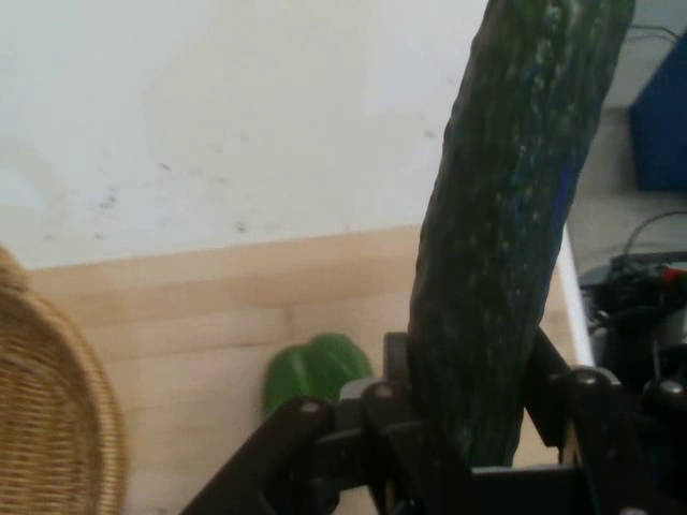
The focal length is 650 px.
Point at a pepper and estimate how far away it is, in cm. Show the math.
Pixel: (317, 370)
Edges: (263, 381), (369, 360)
Span in the image = sqrt((369 - 263)**2 + (381 - 360)**2) = 108 px
True span ~ 6.3 cm
Distance = focal length * true span / span in the image = 650 * 6.3 / 108 = 37.9 cm
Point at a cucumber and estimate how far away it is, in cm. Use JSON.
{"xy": [515, 237], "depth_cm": 14.6}
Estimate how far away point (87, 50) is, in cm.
50.2
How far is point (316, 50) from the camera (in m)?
0.492
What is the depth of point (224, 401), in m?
0.418
